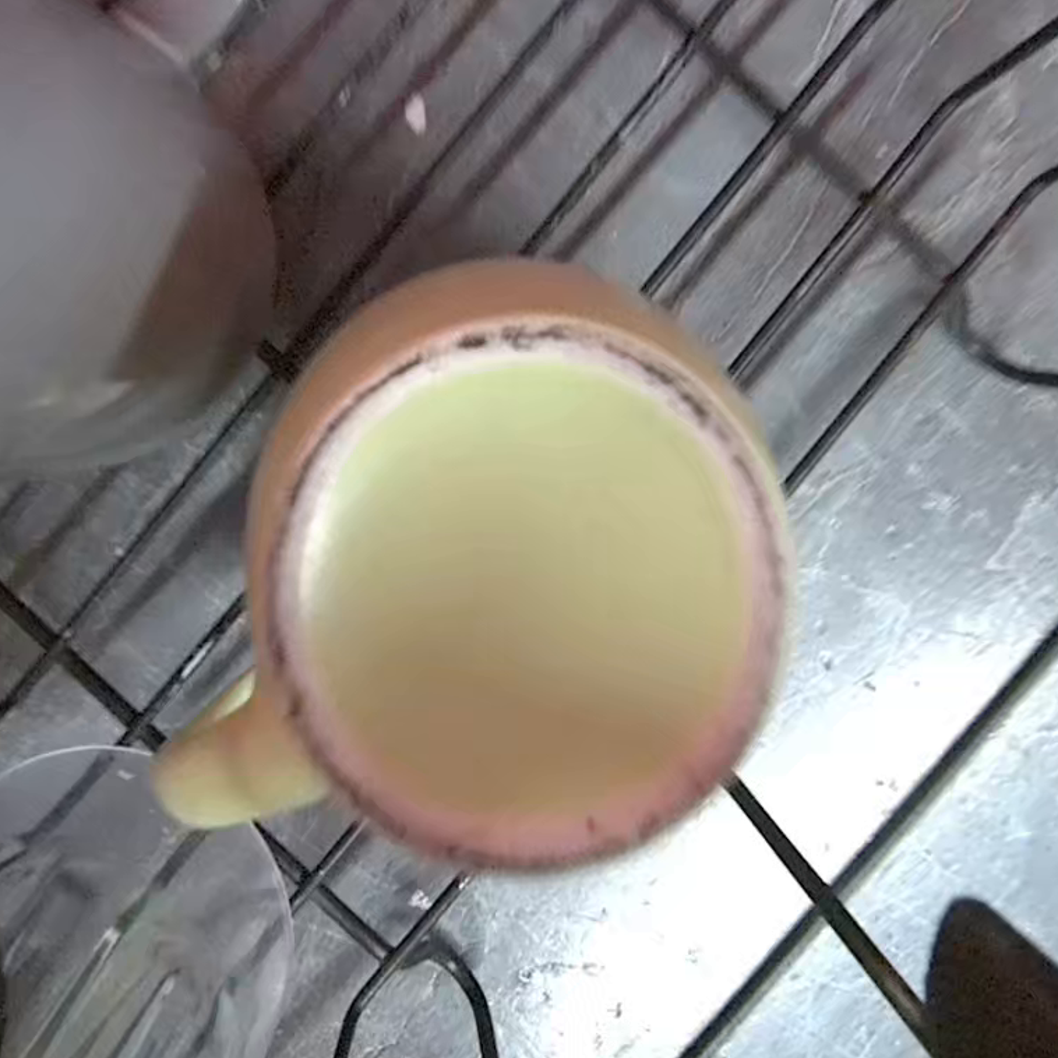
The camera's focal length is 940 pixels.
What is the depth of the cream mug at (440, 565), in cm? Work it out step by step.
Real size ≈ 6.1 cm
Edges: (252, 502), (781, 680)
Size in pixels = sqrt((781 - 252)^2 + (680 - 502)^2) = 558 px
Depth = focal length * real size / size in pixels = 940 * 6.1 / 558 = 10.3 cm
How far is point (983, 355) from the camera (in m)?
0.227
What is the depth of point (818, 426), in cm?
23.0
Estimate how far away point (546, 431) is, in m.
0.101
